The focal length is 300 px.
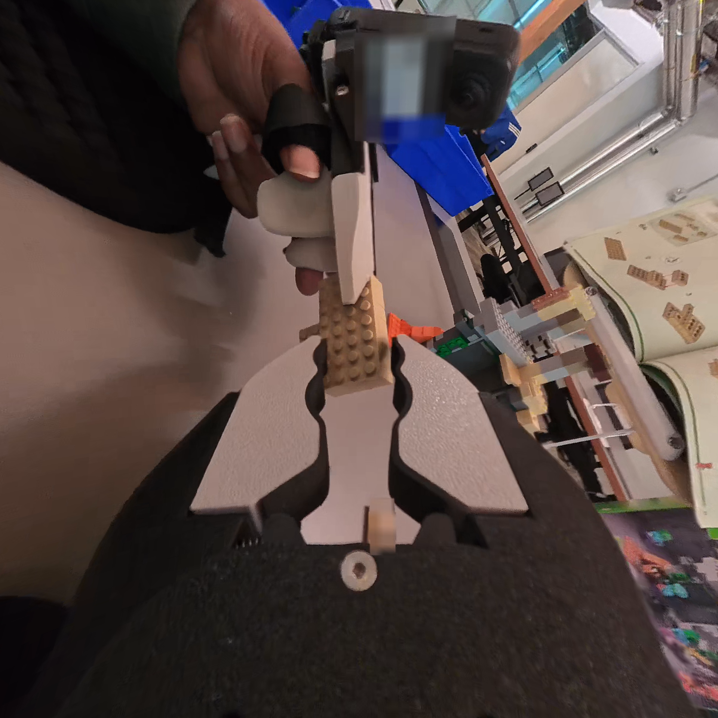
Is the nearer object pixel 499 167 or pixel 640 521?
pixel 640 521

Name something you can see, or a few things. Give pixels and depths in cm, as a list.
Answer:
- open instruction booklet (668,291): 34.3 cm
- part-built model (544,341): 31.3 cm

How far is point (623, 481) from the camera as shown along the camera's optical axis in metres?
1.331

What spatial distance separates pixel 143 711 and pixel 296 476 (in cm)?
3.8

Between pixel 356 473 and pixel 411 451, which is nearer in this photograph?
pixel 411 451

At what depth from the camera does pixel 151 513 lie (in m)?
0.061

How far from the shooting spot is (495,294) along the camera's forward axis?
7.436 feet

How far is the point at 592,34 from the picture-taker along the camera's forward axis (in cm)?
413.1

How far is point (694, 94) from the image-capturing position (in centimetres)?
325.4

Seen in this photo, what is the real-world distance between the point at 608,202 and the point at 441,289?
5.116 m

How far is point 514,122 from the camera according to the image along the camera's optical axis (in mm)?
3508

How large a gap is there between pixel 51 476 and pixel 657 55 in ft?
19.252

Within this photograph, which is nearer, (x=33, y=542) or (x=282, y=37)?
(x=33, y=542)

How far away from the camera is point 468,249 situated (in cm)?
405.5

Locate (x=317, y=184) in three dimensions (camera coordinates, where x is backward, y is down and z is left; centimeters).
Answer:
(-14.5, -8.4, 2.0)

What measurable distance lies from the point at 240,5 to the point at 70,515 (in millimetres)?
239

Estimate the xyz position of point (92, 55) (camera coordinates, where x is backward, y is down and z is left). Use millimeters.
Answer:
(-173, -174, 153)

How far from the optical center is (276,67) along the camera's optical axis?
0.146 metres
